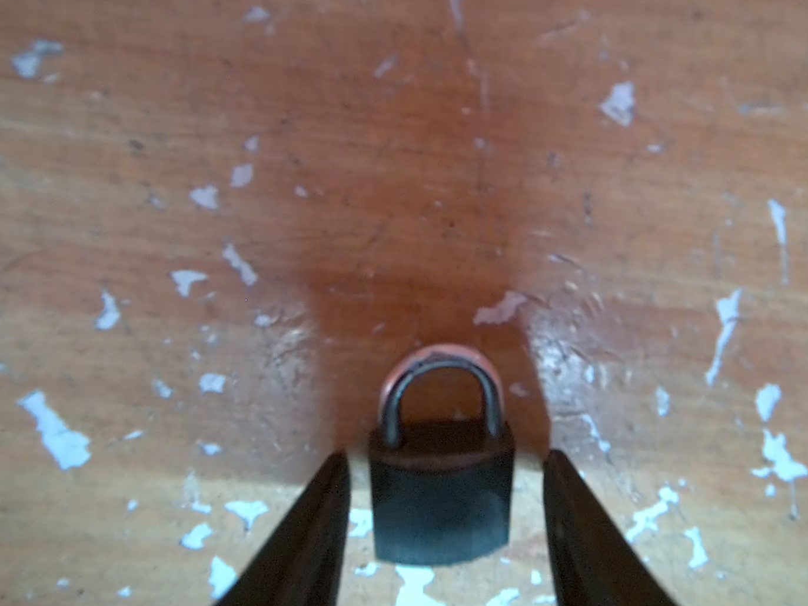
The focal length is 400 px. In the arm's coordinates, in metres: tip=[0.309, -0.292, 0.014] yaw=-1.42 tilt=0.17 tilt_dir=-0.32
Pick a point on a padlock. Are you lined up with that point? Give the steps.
Padlock: pixel (442, 466)
Where the gripper would land: (439, 474)
Offset right in the image ≈ 0.001 m
Offset up in the image ≈ 0.010 m
Image right, in the arm's axes = (cos(yaw), sin(yaw)) = (cos(-1.42), sin(-1.42)) = (0.150, -0.989)
Image up, in the arm's axes = (-sin(yaw), cos(yaw)) = (0.989, 0.150)
Move = offset right × image right + offset up × image up = 0.001 × (0.150, -0.989) + 0.010 × (0.989, 0.150) = (0.010, 0.001) m
Target = tip + move = (0.309, -0.292) + (0.010, 0.001) = (0.319, -0.291) m
Distance to move = √(0.010² + 0.001²) = 0.010 m
Lined up (within 0.02 m)? 0.010 < 0.02, so yes
